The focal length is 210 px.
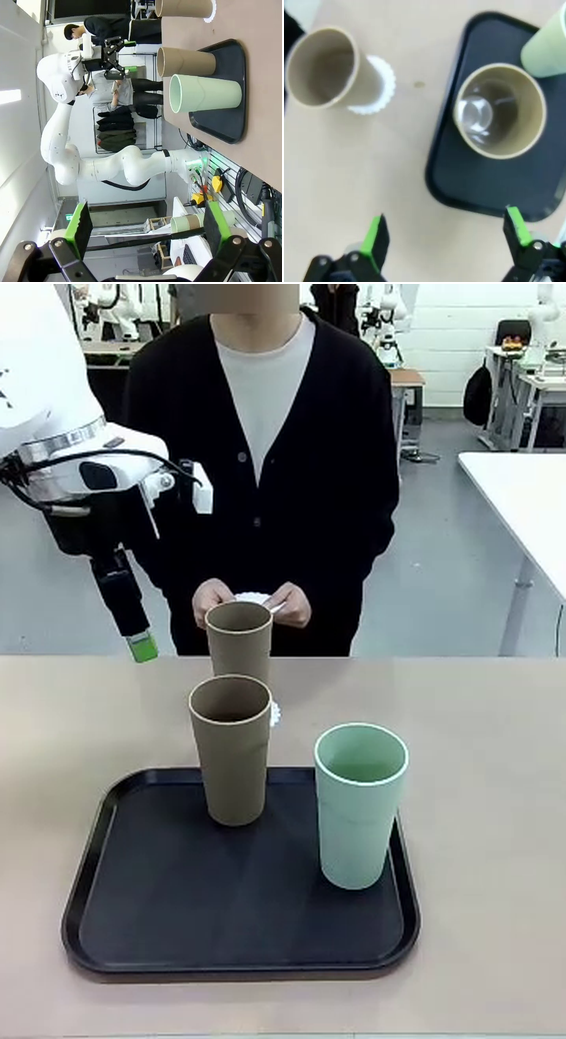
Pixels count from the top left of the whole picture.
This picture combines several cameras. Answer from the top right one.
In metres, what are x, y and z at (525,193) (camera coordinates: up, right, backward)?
(-0.093, 0.180, -0.347)

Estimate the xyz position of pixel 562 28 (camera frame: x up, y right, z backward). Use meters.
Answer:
(0.121, 0.144, -0.171)

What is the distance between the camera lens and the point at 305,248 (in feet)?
1.249

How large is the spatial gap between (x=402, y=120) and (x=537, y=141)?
9.25 inches

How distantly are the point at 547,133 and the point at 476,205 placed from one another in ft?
0.592

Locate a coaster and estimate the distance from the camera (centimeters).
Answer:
(389, 84), 33.7 centimeters

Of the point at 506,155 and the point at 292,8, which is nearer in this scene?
the point at 506,155

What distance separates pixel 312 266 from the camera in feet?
0.248

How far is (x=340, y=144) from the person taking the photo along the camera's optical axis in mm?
352

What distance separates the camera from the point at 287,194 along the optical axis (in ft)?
1.209

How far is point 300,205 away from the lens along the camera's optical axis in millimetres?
369

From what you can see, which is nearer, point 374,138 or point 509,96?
point 509,96

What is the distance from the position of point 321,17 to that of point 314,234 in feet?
1.425

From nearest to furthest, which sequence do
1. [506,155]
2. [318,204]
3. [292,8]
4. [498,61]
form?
[506,155]
[498,61]
[318,204]
[292,8]

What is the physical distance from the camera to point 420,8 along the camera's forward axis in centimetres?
32.2

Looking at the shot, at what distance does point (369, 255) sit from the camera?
3.43 inches

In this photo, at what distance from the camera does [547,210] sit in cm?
34.3

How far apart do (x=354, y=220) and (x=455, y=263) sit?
8.39 inches
